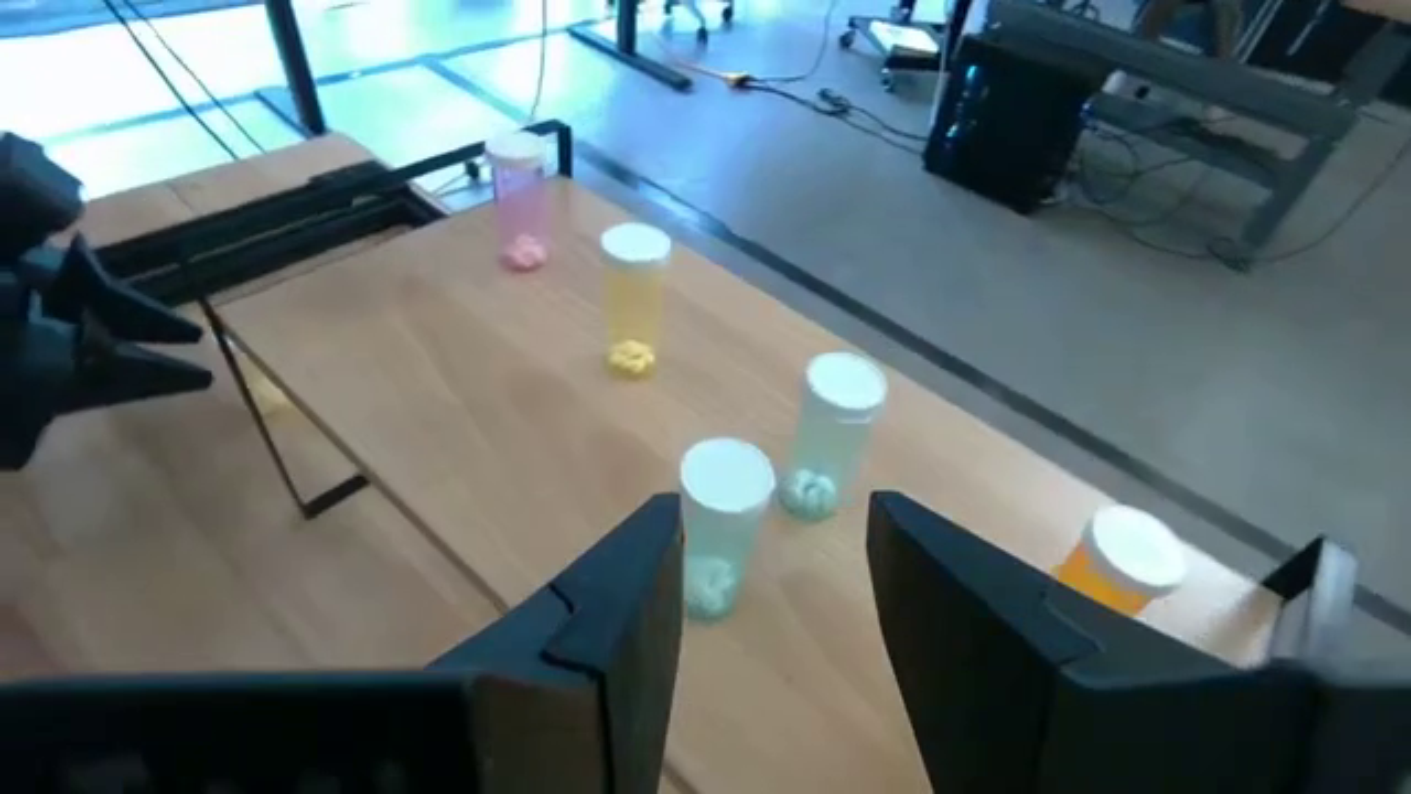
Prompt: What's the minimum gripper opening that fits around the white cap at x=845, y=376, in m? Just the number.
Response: 0.027

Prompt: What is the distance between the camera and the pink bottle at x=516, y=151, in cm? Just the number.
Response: 31.2

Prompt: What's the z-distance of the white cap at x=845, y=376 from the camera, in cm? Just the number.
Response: 23.1

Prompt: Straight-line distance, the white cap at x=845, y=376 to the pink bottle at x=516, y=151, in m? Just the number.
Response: 0.183

